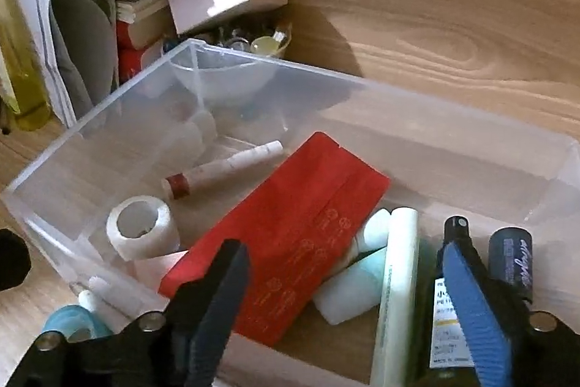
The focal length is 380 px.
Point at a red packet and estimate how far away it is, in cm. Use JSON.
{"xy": [301, 218], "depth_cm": 19.0}
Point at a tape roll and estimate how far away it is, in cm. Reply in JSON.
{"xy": [141, 229], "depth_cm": 18.4}
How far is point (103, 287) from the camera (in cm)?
13.3
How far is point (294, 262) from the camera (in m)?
0.172
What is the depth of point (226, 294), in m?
0.093
